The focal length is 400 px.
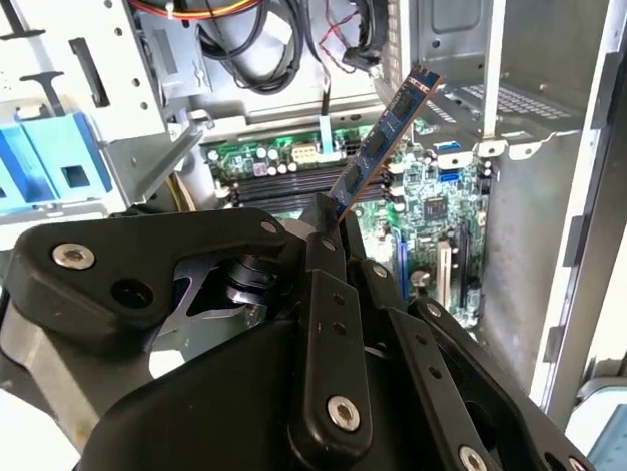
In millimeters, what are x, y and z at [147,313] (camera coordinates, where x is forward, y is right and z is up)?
(68, -28, -13)

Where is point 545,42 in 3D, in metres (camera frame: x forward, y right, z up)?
(0.249, 0.147, 0.123)

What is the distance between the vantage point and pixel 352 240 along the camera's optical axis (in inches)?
5.51

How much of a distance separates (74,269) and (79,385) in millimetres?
19

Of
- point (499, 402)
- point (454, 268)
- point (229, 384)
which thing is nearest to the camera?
point (229, 384)

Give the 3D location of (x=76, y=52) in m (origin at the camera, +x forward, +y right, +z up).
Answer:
(0.170, -0.103, 0.079)

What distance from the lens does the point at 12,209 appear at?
0.202 m

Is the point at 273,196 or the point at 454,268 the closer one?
the point at 273,196

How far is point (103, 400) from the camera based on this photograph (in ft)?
0.200

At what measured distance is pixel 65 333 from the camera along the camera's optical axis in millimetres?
65

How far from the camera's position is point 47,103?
0.591ft

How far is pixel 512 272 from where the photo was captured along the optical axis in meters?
0.342

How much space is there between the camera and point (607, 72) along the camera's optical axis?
0.168m

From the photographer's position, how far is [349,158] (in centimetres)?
34.4

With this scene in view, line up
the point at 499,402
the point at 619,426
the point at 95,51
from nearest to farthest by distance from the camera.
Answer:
the point at 499,402, the point at 95,51, the point at 619,426

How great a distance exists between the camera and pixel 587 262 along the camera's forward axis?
213mm

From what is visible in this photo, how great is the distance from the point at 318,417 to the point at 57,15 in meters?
0.190

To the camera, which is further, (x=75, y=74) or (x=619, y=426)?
(x=619, y=426)

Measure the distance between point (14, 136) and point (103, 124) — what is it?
4.1cm

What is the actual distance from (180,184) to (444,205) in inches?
9.60

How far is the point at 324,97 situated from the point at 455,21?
11.8cm

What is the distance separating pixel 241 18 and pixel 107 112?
6.57 inches

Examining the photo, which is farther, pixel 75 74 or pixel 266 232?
pixel 75 74
